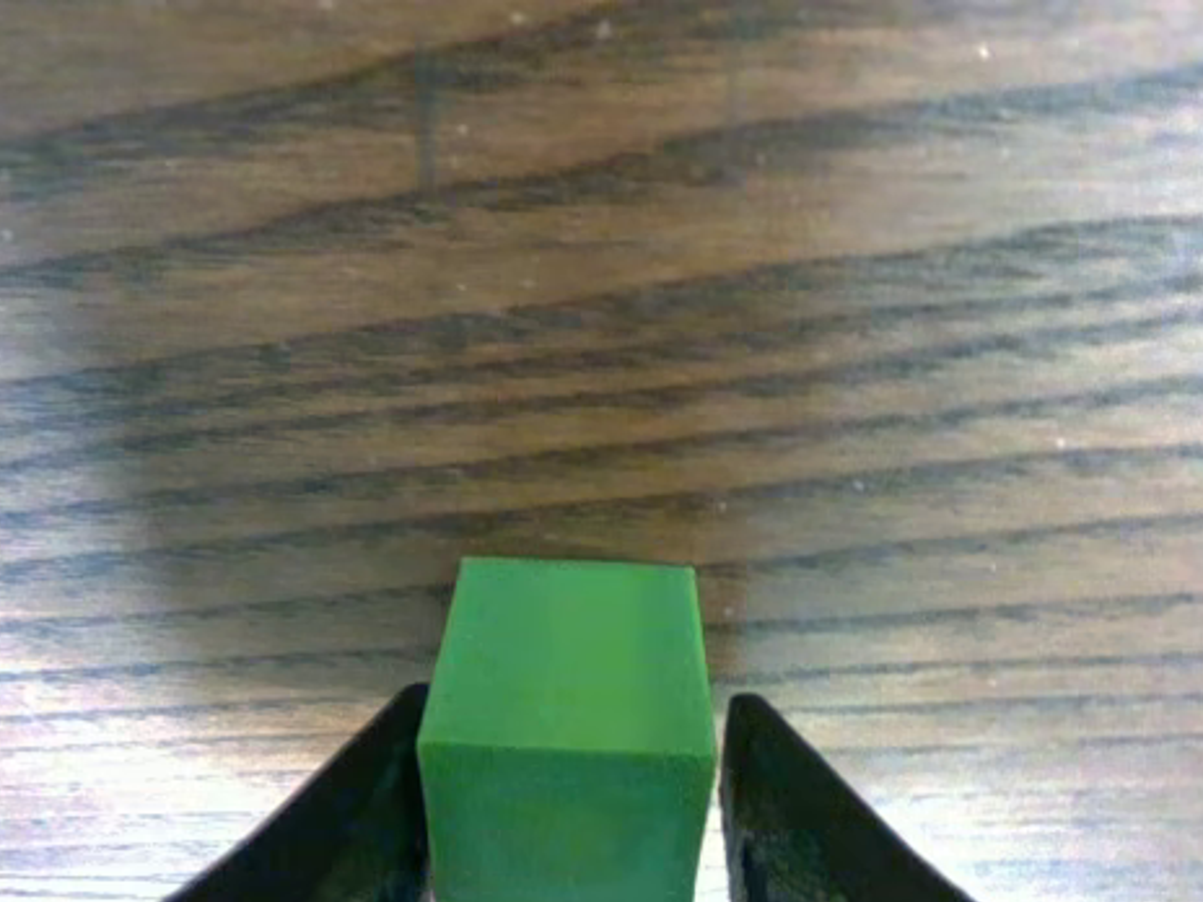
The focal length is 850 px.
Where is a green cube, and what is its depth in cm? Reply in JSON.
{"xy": [566, 729], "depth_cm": 7.4}
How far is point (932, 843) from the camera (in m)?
0.119
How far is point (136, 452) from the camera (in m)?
0.090
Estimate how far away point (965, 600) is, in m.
0.096
